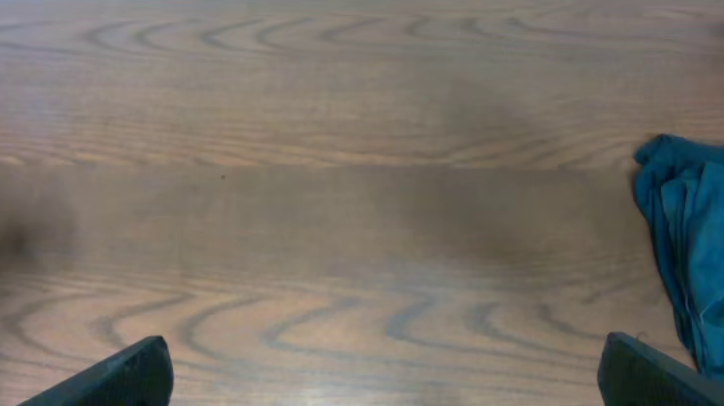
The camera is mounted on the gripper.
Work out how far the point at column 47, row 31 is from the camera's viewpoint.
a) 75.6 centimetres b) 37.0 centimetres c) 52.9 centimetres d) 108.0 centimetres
a
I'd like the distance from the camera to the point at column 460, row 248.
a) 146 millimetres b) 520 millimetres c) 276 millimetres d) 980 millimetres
b
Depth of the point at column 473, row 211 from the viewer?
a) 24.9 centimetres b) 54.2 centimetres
b
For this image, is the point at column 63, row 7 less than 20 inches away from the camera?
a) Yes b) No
b
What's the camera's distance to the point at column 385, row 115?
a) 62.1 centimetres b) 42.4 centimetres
a
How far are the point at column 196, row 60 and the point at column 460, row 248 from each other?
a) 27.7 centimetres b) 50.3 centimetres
b
